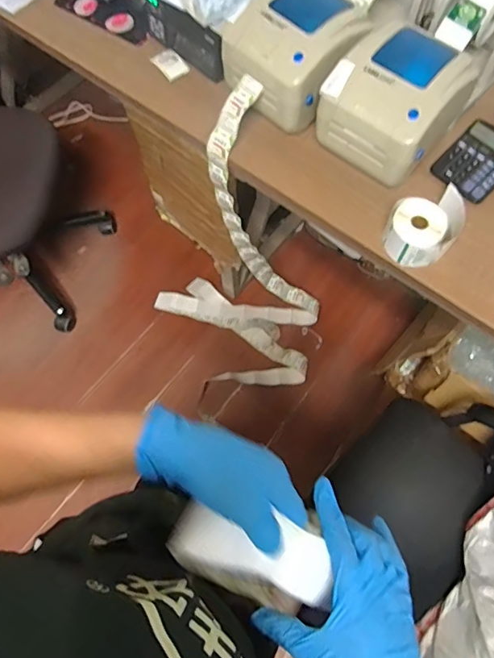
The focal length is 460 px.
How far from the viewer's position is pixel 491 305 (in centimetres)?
76.8

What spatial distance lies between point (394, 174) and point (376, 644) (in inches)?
27.54

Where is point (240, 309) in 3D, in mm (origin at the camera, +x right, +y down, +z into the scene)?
(-20, -68, 1581)

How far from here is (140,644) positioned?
0.888 ft

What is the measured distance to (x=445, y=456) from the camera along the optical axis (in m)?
0.988

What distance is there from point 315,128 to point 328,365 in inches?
32.93

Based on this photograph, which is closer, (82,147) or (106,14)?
(106,14)

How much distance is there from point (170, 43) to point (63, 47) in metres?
0.245

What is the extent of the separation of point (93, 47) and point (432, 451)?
3.838 feet

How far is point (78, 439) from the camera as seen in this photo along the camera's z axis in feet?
1.116

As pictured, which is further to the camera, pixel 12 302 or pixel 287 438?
pixel 12 302

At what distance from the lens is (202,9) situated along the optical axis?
876mm

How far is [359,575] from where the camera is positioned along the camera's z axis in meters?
0.359

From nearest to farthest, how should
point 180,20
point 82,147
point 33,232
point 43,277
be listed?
point 180,20
point 33,232
point 43,277
point 82,147

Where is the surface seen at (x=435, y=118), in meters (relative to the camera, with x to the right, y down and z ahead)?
(0.310, -0.346, 0.743)

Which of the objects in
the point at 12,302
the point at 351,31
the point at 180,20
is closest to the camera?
the point at 351,31

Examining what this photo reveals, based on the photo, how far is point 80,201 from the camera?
66.13 inches

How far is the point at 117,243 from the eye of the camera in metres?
1.668

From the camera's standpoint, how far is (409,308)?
61.54 inches

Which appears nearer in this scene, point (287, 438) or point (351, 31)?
point (351, 31)

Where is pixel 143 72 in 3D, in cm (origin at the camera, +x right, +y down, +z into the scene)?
(-22.3, -55.1, 100.4)

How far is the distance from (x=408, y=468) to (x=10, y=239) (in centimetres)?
112.9

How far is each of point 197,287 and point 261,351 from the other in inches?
12.55
